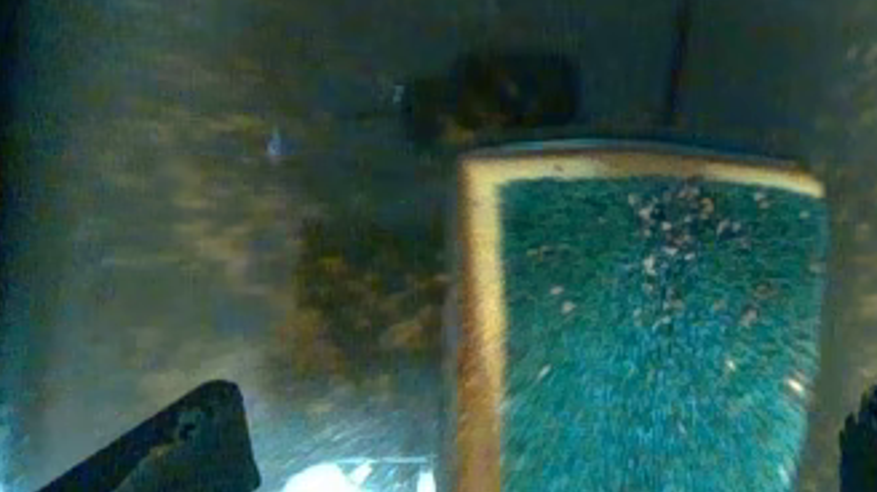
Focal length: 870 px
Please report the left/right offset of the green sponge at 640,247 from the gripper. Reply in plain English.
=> The lateral shift required before the jaws line up with the green sponge at 640,247 is 1.3 centimetres to the right.
